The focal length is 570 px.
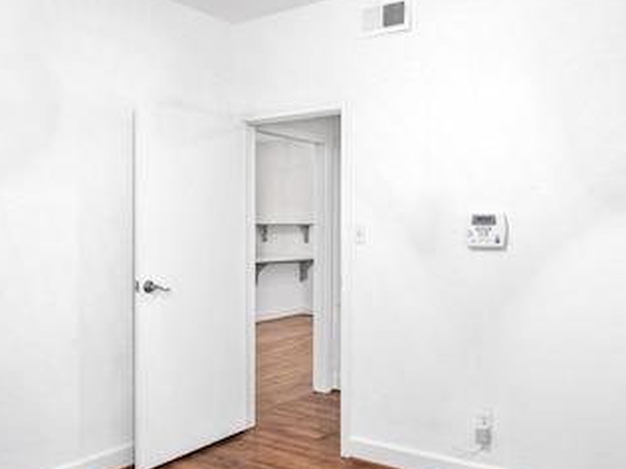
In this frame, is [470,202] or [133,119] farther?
[133,119]

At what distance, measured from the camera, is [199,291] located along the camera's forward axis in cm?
359

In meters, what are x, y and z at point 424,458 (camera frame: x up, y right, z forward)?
(-1.22, 0.62, 3.01)

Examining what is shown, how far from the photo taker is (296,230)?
332 inches

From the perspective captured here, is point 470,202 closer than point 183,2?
Yes

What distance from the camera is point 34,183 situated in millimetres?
3055

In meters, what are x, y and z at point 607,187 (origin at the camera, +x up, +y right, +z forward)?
(0.22, 1.34, 2.44)

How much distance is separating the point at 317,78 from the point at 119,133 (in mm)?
1154

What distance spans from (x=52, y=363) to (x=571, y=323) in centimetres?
257

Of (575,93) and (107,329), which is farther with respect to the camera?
(107,329)

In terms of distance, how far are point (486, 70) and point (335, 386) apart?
2905 millimetres

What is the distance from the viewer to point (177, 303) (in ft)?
11.4

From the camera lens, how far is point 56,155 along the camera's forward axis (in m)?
3.14

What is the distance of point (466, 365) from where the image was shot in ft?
9.46

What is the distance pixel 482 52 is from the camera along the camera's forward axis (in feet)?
9.31

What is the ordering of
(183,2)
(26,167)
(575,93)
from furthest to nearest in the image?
(183,2), (26,167), (575,93)

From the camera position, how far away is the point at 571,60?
8.36 feet

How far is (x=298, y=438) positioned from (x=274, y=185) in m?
4.50

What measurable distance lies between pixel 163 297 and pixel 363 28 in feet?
6.22

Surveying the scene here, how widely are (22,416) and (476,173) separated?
2515mm

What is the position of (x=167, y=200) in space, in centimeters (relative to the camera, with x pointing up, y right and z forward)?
(19, -79, 342)

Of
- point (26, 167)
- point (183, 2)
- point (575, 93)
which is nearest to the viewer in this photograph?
point (575, 93)

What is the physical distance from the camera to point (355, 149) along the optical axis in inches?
130
